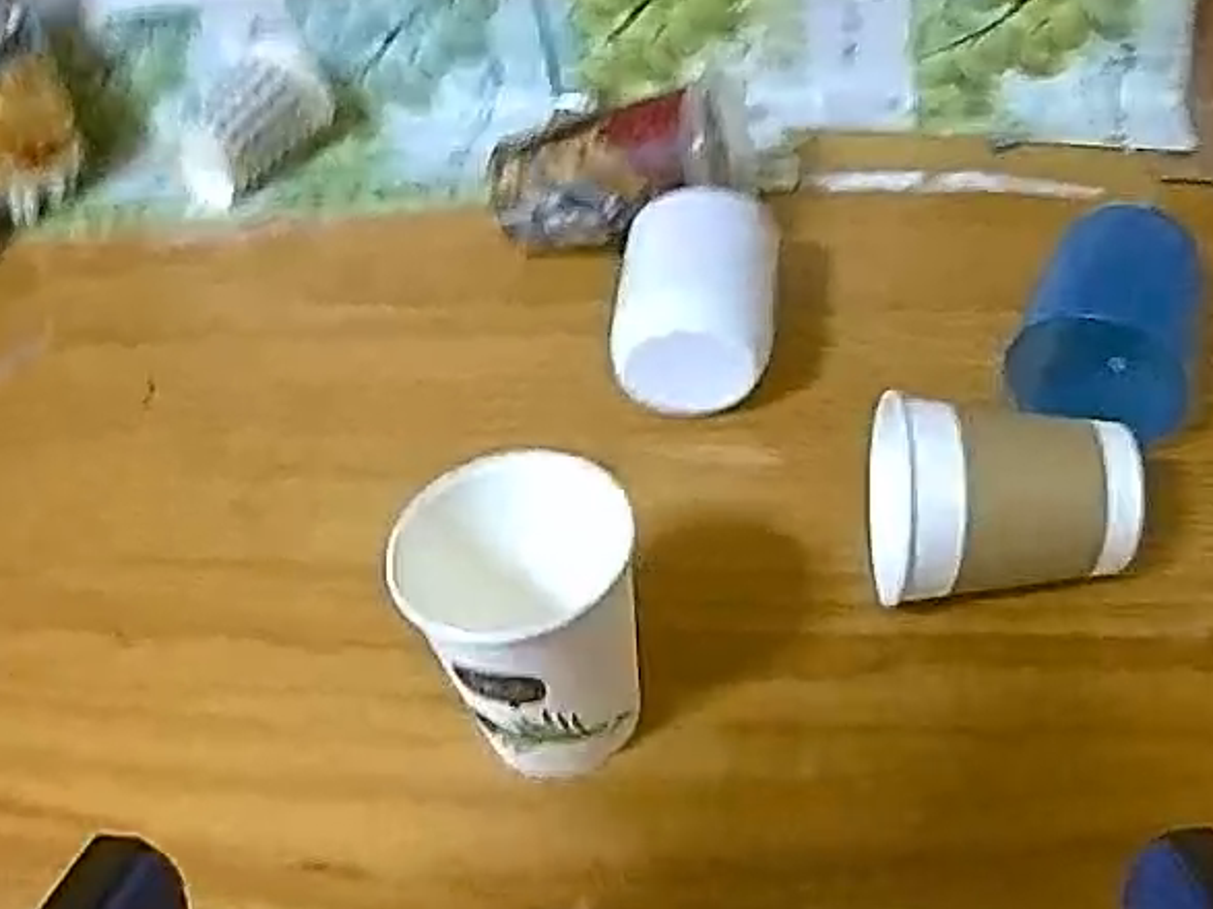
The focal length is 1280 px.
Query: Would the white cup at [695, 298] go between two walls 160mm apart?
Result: yes
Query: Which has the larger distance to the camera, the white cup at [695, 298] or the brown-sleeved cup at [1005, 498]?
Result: the white cup
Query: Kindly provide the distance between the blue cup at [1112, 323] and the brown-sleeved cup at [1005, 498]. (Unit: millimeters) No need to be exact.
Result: 98mm
